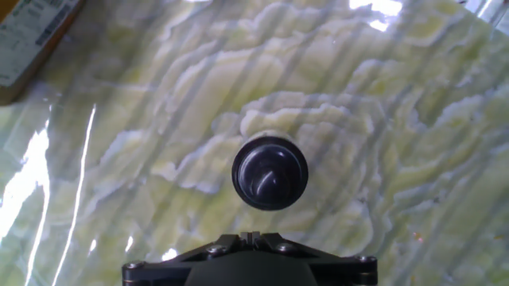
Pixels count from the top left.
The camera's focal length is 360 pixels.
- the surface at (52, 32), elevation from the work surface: 2.6 cm
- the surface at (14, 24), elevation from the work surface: 7.8 cm
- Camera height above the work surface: 40.3 cm
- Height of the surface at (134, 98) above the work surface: 0.0 cm
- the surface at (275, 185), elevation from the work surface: 13.2 cm
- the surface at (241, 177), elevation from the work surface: 11.7 cm
